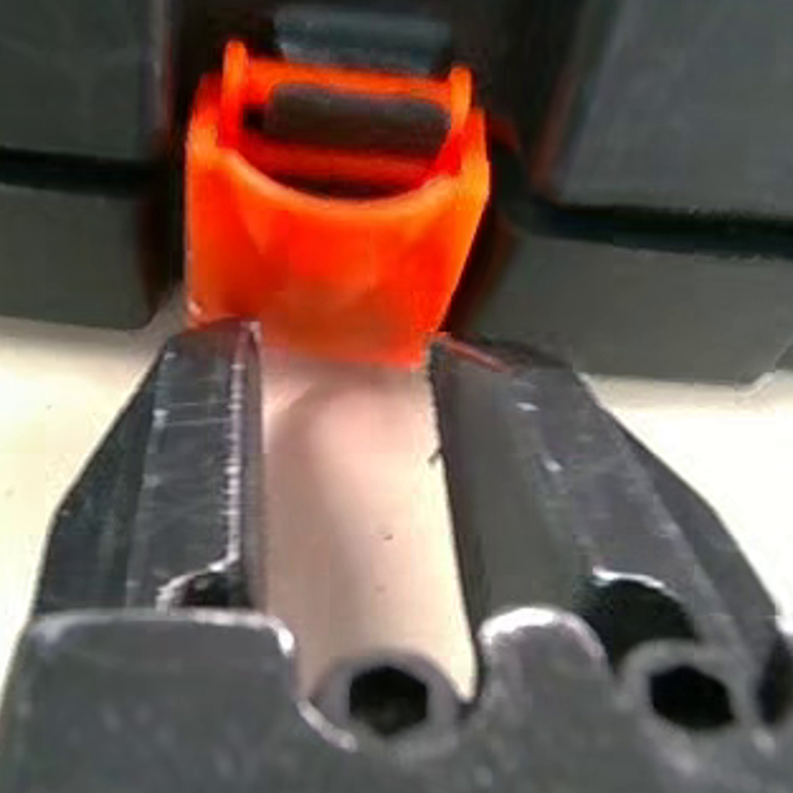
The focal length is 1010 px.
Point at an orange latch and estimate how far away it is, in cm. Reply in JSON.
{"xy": [330, 241], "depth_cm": 8.8}
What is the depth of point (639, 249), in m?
0.094
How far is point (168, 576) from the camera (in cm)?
6.4
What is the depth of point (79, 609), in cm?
6.3
